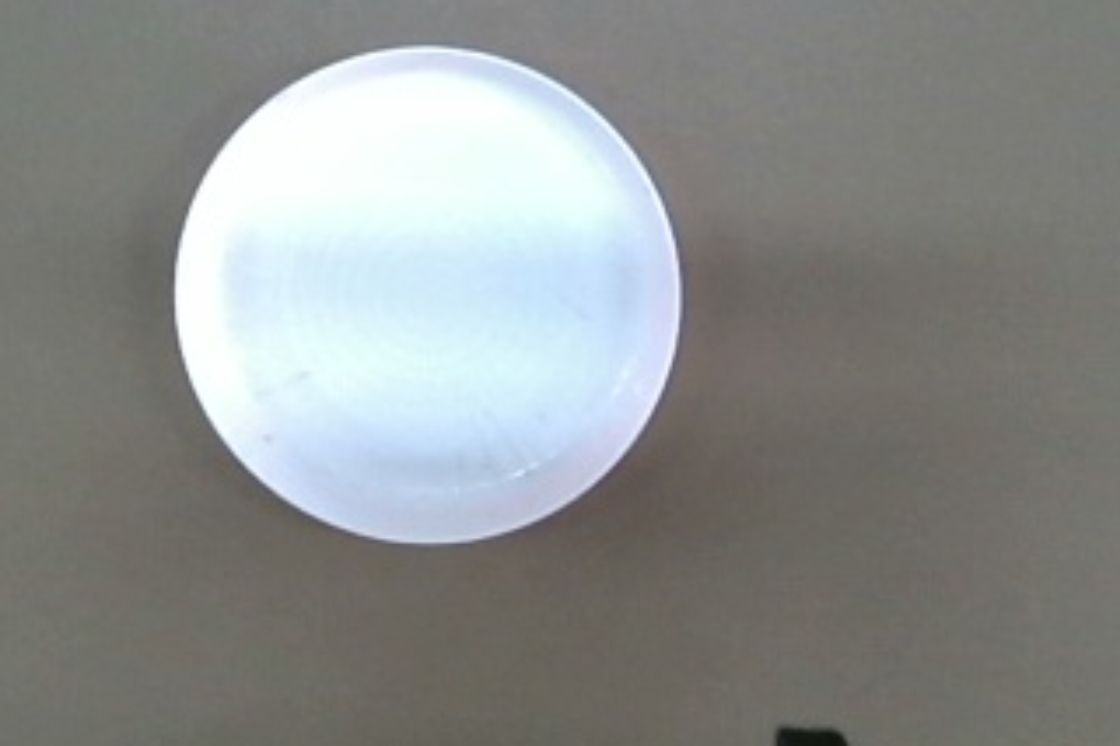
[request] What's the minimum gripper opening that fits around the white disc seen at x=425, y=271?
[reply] 18.5 centimeters
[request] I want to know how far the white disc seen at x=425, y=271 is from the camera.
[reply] 50.8 centimeters
